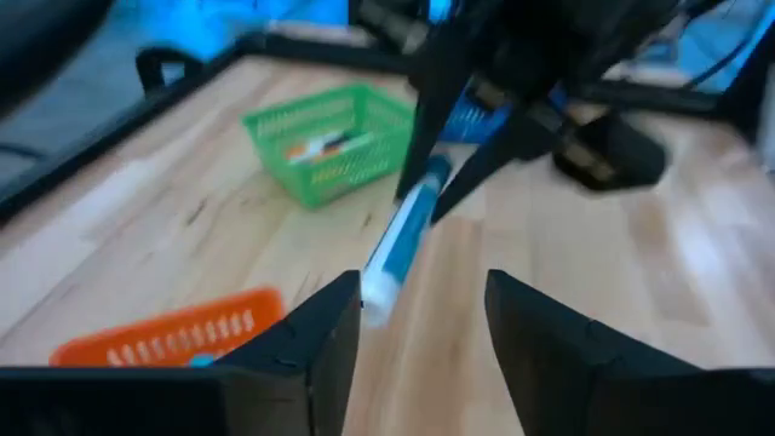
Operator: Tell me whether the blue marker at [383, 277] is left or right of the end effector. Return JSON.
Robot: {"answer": "left"}
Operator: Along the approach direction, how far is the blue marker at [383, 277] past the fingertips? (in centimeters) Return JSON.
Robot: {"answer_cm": 4.1}
